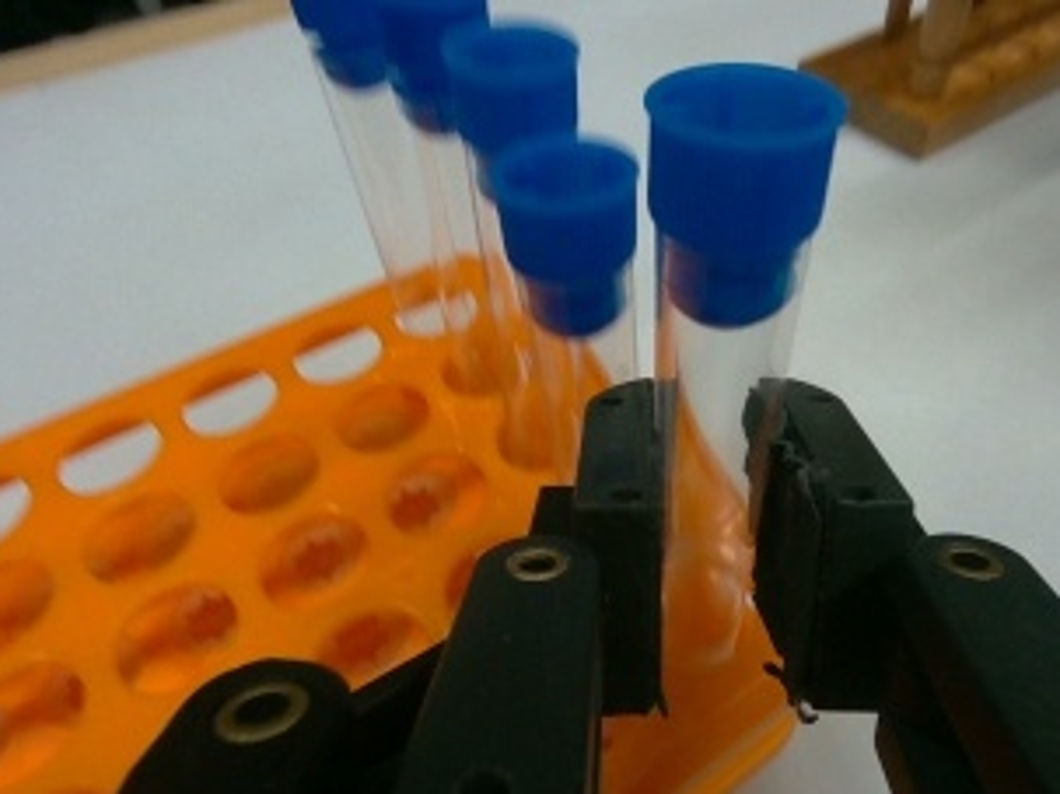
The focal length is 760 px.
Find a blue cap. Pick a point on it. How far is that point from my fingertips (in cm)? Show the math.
Where the fingertips would meet: at (701, 471), depth ≈ 11.4 cm
Blue cap: at (561, 176), depth ≈ 7.3 cm
Forward = object depth - fingertip depth = 7.3 - 11.4 = -4.1 cm
Right of the fingertips ≈ -1.7 cm
Down from the fingertips ≈ -3.1 cm
Straight-line distance = √(forward² + right² + down²) = √((-4.1)² + (-1.7)² + (-3.1)²) = 5.4 cm
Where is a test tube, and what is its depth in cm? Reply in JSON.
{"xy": [746, 117], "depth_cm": 6.2}
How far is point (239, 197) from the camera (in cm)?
27.9
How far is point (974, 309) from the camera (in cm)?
23.5
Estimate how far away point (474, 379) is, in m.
0.15
